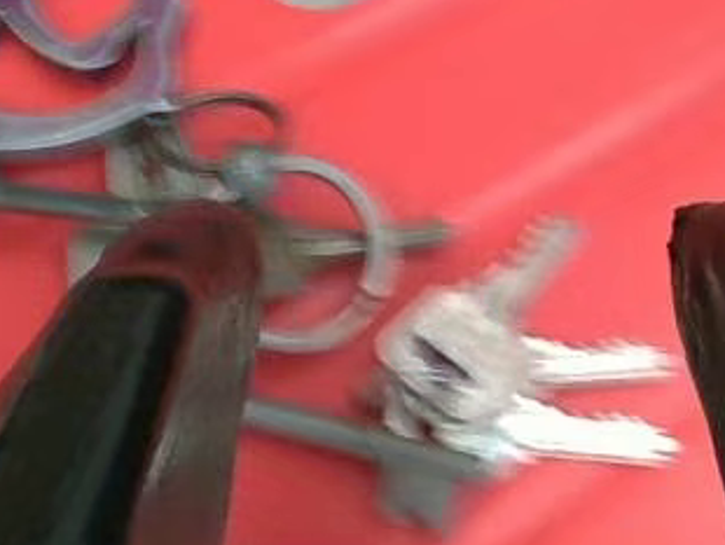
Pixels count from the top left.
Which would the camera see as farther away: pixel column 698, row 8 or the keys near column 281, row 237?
pixel column 698, row 8

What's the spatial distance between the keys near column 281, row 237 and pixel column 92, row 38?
0.058 meters

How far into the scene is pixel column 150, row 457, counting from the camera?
0.064 meters

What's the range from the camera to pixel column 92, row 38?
0.183 meters

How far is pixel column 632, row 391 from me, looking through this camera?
0.159 meters

